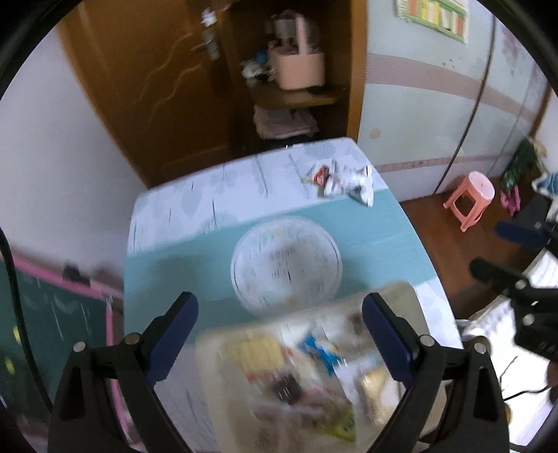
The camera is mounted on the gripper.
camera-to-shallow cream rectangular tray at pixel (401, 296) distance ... 28 cm
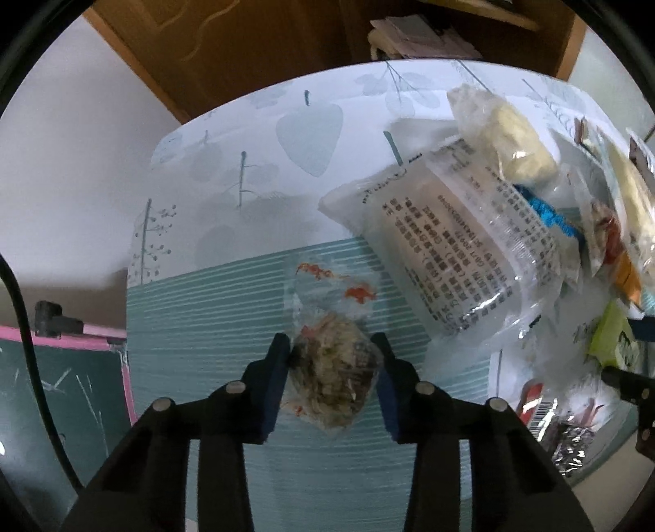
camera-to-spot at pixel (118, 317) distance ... 59 cm
